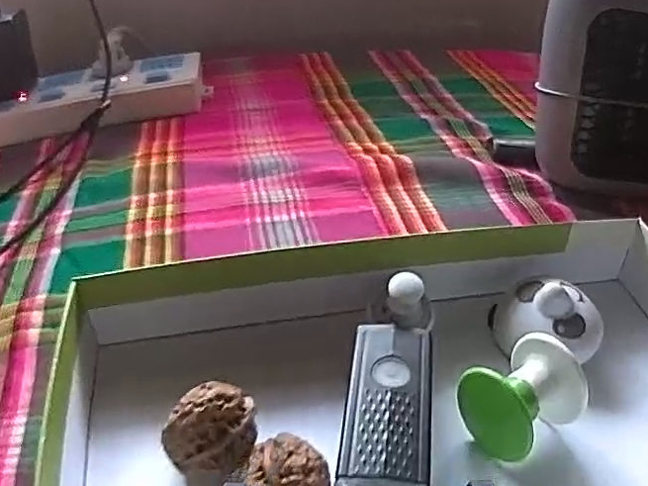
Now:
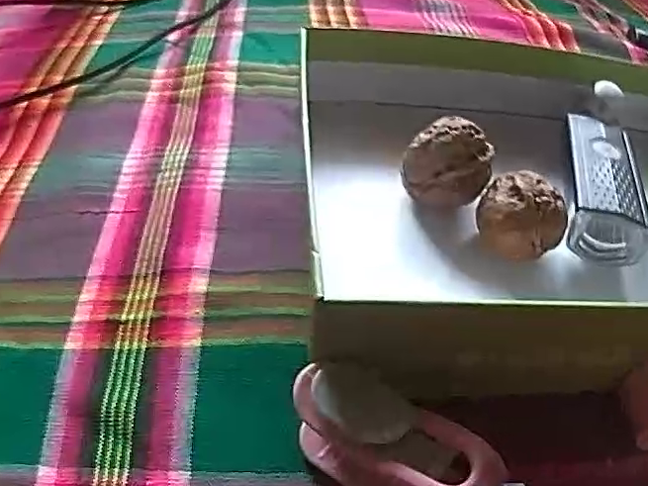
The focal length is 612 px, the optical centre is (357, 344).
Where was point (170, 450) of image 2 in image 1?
out of view
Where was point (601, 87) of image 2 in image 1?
[396, 282]
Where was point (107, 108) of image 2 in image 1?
out of view
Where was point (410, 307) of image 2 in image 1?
out of view
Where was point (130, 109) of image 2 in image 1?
out of view
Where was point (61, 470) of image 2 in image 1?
out of view
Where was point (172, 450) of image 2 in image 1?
out of view
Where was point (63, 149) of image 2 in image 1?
out of view
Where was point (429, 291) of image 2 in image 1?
out of view
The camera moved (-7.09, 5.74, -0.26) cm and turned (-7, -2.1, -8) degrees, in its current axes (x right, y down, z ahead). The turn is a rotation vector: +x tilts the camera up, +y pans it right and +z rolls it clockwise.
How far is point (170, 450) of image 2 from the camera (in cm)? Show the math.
Match in image 1: out of view, so can't triangulate
Depth ≈ 14.0 cm
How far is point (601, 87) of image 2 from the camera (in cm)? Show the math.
Match in image 1: (396, 282)
Lens distortion: too large to triangulate
Depth ≈ 21.4 cm
